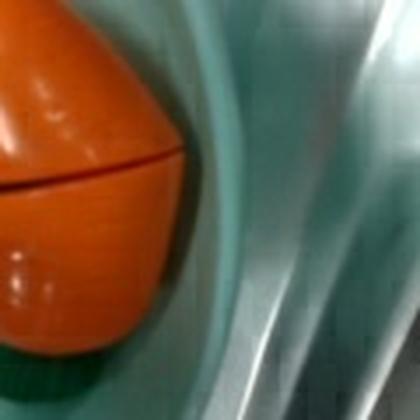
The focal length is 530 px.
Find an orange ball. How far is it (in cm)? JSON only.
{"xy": [92, 166], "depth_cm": 7.2}
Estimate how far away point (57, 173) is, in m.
0.072
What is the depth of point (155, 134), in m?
0.079
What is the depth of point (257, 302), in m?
0.108
